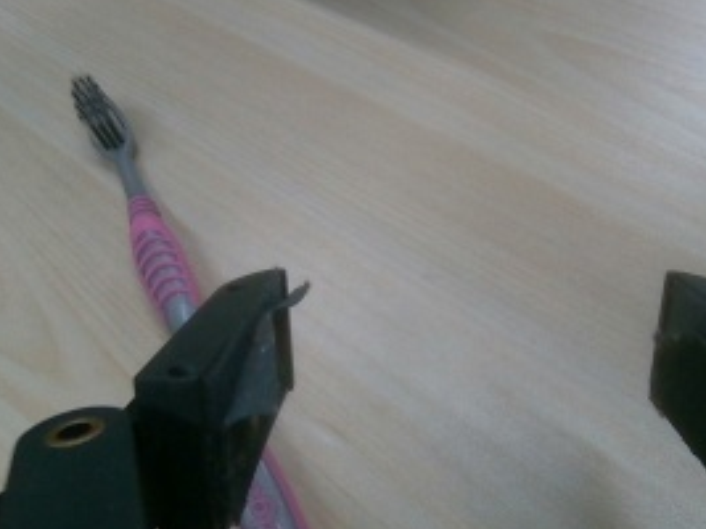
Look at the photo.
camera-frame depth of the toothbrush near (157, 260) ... 16.8 cm
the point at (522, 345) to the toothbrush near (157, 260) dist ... 10.3 cm
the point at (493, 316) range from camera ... 15.2 cm
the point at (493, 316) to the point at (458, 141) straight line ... 6.6 cm
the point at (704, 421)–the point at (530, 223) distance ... 9.5 cm
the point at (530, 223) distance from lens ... 16.6 cm
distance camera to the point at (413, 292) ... 16.0 cm
